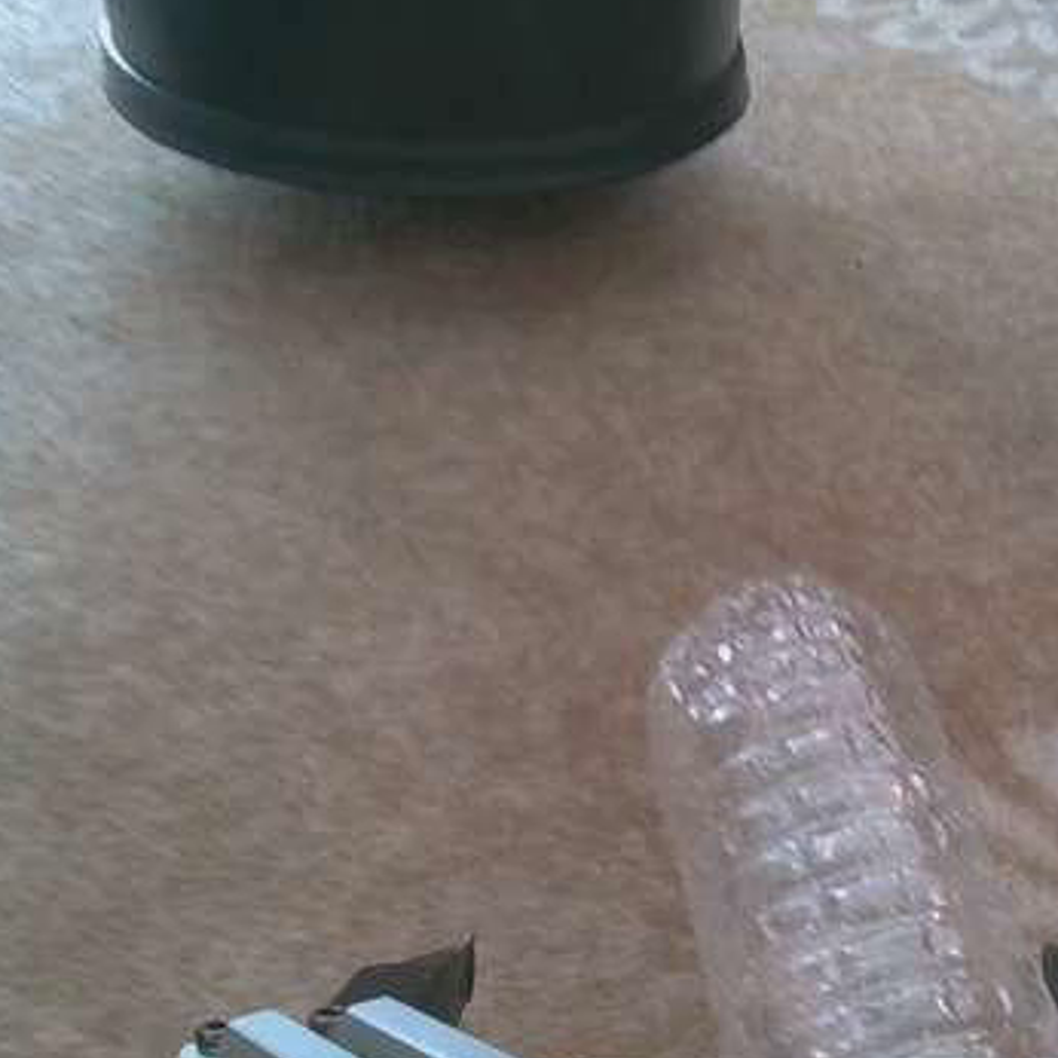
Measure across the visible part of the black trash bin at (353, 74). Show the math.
True size ≈ 21.1 cm
Edges: (105, 74), (747, 74)
Size in the image = 747 - 105 = 642 px
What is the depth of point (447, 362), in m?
0.38
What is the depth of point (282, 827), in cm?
26.3
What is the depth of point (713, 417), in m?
0.38
